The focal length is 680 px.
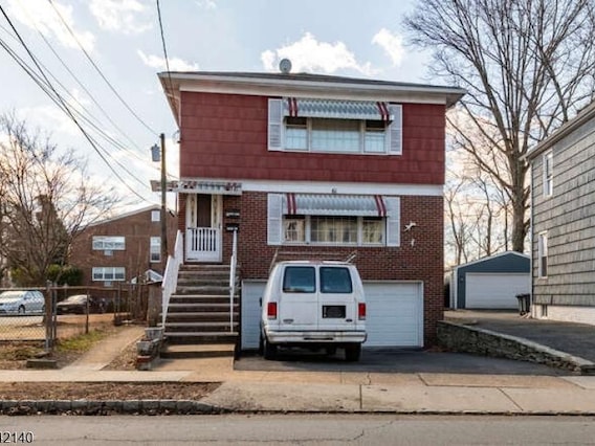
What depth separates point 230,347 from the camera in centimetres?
1424

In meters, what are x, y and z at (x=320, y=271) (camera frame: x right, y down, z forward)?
(0.44, 0.96, 13.35)

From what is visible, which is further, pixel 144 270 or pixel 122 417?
pixel 144 270

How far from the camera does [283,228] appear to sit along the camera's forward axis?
19513mm

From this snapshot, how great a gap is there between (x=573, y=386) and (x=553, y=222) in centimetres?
1262

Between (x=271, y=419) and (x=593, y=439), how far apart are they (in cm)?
373

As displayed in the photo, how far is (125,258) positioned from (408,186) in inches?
1638

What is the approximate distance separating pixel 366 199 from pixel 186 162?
17.1ft

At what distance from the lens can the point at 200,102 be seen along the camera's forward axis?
19.3m

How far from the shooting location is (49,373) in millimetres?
11791

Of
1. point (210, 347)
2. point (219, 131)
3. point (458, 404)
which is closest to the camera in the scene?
point (458, 404)

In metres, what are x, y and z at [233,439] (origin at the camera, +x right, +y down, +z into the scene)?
(-0.69, 2.32, 7.29)

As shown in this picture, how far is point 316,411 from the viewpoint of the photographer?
29.2 ft

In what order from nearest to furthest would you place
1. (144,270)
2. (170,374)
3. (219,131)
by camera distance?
1. (170,374)
2. (219,131)
3. (144,270)

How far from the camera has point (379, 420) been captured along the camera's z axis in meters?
8.39

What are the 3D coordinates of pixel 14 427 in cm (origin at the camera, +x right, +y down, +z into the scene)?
(-327, 236, 790)

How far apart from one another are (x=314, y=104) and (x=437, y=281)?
6.22 meters

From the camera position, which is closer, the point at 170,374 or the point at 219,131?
the point at 170,374

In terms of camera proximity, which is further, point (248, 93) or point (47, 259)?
point (47, 259)

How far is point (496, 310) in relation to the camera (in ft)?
109

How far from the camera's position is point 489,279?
35.3 m

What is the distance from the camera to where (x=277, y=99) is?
768 inches

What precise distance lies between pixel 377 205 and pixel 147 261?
39.0 meters
